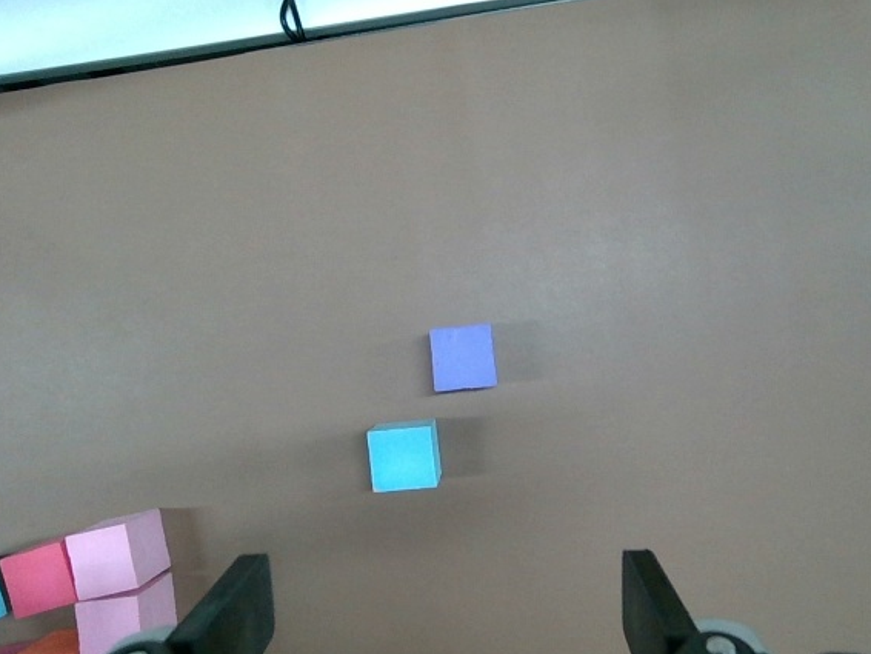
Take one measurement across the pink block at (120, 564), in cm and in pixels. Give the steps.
Physical span ≈ 6.7 cm
Opposite edges: (111, 521), (126, 590)
Span in the image = sqrt((126 - 111)^2 + (590 - 521)^2) = 71 px
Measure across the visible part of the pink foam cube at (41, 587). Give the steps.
Physical span ≈ 6.0 cm
Opposite edges: (30, 549), (48, 610)
Span in the image = sqrt((48 - 30)^2 + (610 - 549)^2) = 64 px
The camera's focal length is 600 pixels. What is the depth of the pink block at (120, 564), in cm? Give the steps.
Depth = focal length * physical span / span in the image = 600 * 6.7 / 71 = 56.6 cm
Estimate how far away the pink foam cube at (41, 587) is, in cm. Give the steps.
Depth = focal length * physical span / span in the image = 600 * 6.0 / 64 = 56.2 cm
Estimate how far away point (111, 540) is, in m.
0.560
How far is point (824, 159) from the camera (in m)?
0.618
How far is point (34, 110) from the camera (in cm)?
62.2
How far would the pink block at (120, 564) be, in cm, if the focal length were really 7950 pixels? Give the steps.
Depth = focal length * physical span / span in the image = 7950 * 6.7 / 71 = 750.2 cm
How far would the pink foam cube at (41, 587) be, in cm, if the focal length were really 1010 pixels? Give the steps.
Depth = focal length * physical span / span in the image = 1010 * 6.0 / 64 = 94.7 cm
